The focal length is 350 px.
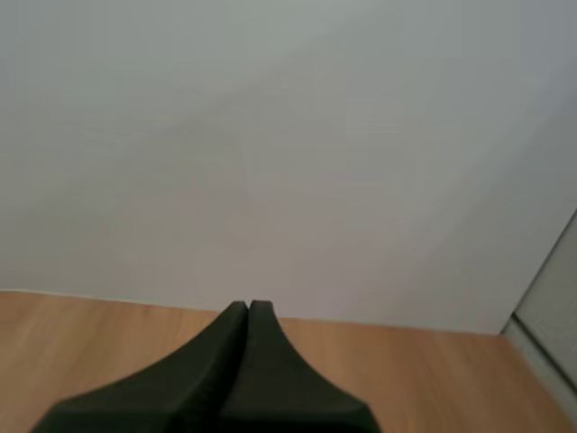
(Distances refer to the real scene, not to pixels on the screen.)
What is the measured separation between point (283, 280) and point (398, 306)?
17.6 centimetres

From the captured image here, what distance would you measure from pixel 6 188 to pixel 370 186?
0.413 meters

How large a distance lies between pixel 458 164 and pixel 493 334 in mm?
312

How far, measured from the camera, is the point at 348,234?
0.442 meters

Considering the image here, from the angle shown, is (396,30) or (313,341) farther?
(313,341)

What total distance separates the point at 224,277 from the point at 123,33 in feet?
0.969

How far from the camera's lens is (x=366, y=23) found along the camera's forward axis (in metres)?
0.326

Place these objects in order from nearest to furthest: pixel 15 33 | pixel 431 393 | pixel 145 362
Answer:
pixel 15 33 → pixel 145 362 → pixel 431 393

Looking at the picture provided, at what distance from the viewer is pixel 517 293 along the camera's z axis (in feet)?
1.679

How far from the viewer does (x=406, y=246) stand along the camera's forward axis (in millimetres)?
456

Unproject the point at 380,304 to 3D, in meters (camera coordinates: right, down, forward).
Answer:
(0.129, 0.122, 0.504)

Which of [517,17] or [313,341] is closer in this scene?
[517,17]

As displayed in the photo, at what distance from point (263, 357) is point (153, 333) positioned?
41.8 centimetres

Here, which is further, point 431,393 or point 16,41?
point 431,393

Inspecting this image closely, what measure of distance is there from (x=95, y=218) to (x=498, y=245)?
515mm

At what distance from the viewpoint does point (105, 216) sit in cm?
41.2

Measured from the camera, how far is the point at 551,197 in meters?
0.435

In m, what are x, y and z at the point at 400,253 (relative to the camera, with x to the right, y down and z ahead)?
(0.145, 0.045, 0.462)

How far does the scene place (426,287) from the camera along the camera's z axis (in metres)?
0.494

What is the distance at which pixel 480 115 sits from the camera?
0.377 metres

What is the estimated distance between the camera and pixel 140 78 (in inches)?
13.31

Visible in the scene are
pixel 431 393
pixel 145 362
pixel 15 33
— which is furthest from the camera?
pixel 431 393

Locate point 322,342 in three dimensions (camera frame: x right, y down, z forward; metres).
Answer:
(0.043, 0.168, 0.479)
